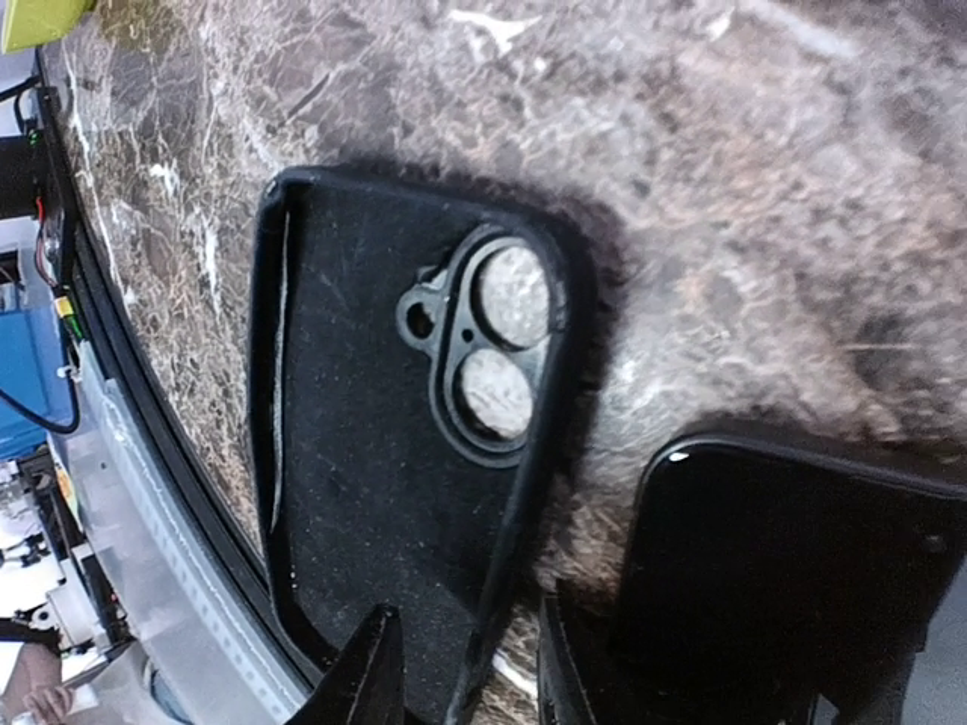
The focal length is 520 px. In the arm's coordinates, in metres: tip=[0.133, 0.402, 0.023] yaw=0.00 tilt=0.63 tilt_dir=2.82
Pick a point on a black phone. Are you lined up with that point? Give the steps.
Black phone: at (793, 588)
Going straight down, the gripper lands at: (483, 615)
Error right in the picture: about 0.054 m
Error up in the picture: about 0.028 m
Picture right, in the arm's axes = (cos(yaw), sin(yaw)) = (cos(0.00), sin(0.00)) = (1.000, 0.000)
Picture up, in the arm's axes = (-sin(yaw), cos(yaw)) = (0.000, 1.000)
Move = error right * picture right + error up * picture up = 0.054 * (1.000, 0.000) + 0.028 * (0.000, 1.000) = (0.054, 0.028) m
New position = tip + move = (0.133, 0.402) + (0.054, 0.028) = (0.187, 0.430) m
Distance to move = sqrt(0.054^2 + 0.028^2) = 0.061 m
Lined up (within 0.02 m)? 0.061 >= 0.02, so no
